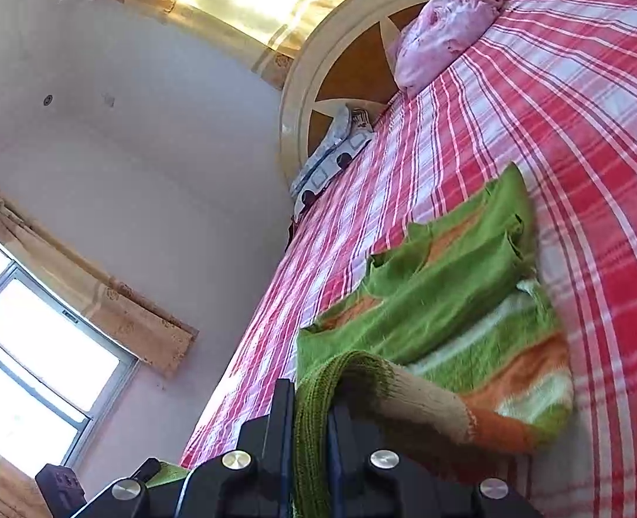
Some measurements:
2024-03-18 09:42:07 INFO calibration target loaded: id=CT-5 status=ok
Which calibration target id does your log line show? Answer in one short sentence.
The calibration target id is CT-5.
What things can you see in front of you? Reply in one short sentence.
I can see a bed with a plaid cover, pillows, a headboard, a striped knit garment, curtains and a window.
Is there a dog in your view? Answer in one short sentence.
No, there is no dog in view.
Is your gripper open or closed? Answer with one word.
Open
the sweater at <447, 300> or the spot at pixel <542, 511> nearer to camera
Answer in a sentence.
That would be the spot at pixel <542, 511>.
